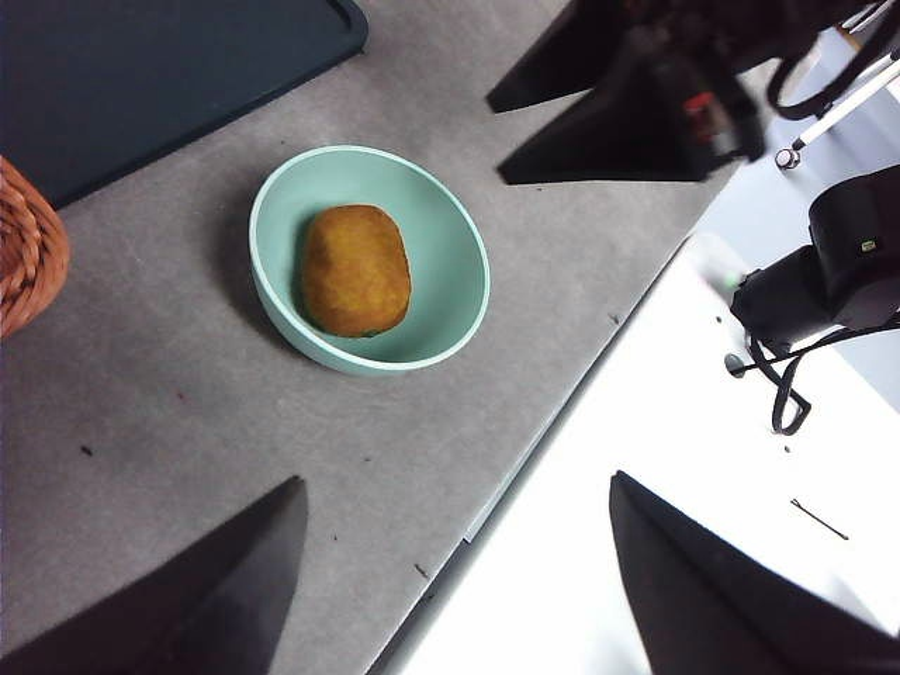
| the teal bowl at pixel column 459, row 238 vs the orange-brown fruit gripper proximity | orange-brown fruit |
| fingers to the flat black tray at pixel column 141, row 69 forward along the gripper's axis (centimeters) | 27 |
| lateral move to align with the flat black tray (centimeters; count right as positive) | -17 |
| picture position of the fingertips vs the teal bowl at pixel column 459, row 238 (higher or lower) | lower |
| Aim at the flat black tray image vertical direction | up |
